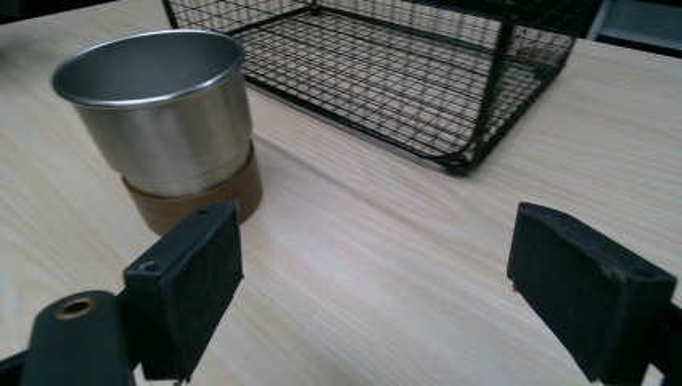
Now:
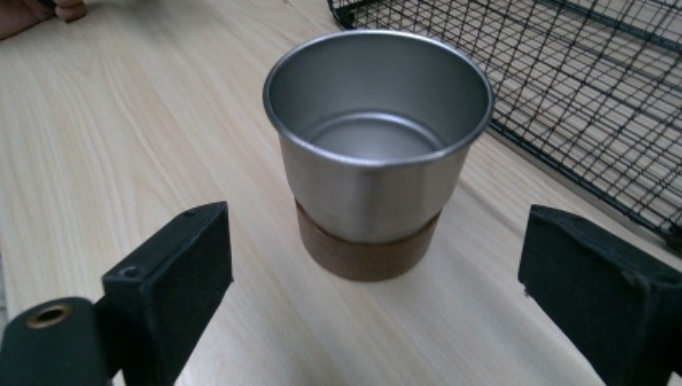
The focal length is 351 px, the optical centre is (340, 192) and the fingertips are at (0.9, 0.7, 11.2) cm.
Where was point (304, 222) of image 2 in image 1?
[135, 195]
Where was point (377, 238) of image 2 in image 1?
[197, 186]
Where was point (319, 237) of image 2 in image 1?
[151, 204]
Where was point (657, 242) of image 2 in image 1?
[438, 169]
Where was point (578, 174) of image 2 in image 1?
[383, 134]
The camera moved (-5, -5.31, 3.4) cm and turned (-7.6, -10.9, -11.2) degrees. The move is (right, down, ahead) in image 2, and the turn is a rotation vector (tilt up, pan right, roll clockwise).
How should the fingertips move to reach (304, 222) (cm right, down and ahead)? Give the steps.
In image 1: (135, 195)
Lens distortion: small
With the camera's turn undone = (135, 195) rotated by (7.6, 10.9, 11.2) degrees = (221, 119)
Disparity in y = 119 - 222 = -103 px
Pixels from centre = 119 - 192 = -73 px
Depth = (focal length · move down - pixels from centre · move ahead) / disparity = (351 · (-5.31) - (-73) · 3.4) / (-103) = (-1863.81 - (-248.2)) / (-103) = -1615.61 / (-103) = 15.7 cm
Right of the camera = (x - centre x) · depth / focal length = (304 - 340) · 15.7 / 351 = -1.6 cm
Down from the camera = (y - centre y) · depth / focal length = (222 - 192) · 15.7 / 351 = 1.3 cm
From the fingertips = (right, down, depth) - fingertips = (-1.6, 1.3, 15.7) - (0.9, 0.7, 11.2) = (-2.5, 0.6, 4.5) cm
Would closing now pinch that exact spot? no
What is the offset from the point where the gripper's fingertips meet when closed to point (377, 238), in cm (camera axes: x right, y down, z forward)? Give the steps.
In image 1: (197, 186)
Lens distortion: small
With the camera's turn undone = (197, 186) rotated by (7.6, 10.9, 11.2) degrees = (276, 120)
Disparity in y = 120 - 238 = -118 px
Pixels from centre = 120 - 192 = -72 px
Depth = (focal length · move down - pixels from centre · move ahead) / disparity = (351 · (-5.31) - (-72) · 3.4) / (-118) = (-1863.81 - (-244.8)) / (-118) = -1619.01 / (-118) = 13.7 cm
Right of the camera = (x - centre x) · depth / focal length = (377 - 340) · 13.7 / 351 = 1.4 cm
Down from the camera = (y - centre y) · depth / focal length = (238 - 192) · 13.7 / 351 = 1.8 cm
From the fingertips = (right, down, depth) - fingertips = (1.4, 1.8, 13.7) - (0.9, 0.7, 11.2) = (0.5, 1.1, 2.5) cm
Would closing now pinch that exact spot? no
